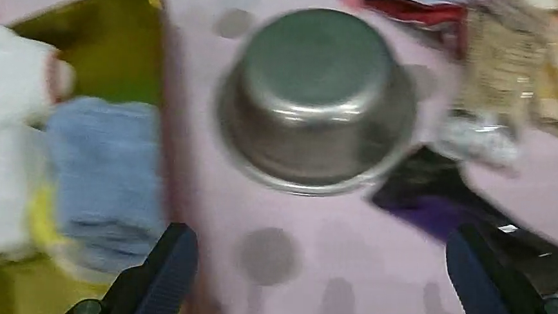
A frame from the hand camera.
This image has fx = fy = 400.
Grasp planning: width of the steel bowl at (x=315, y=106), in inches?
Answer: 4.2 inches
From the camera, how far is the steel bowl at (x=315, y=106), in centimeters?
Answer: 19.9 centimeters
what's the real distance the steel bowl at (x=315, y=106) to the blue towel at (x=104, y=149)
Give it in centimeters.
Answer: 10.7 centimeters
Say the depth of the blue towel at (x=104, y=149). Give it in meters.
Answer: 0.171 meters
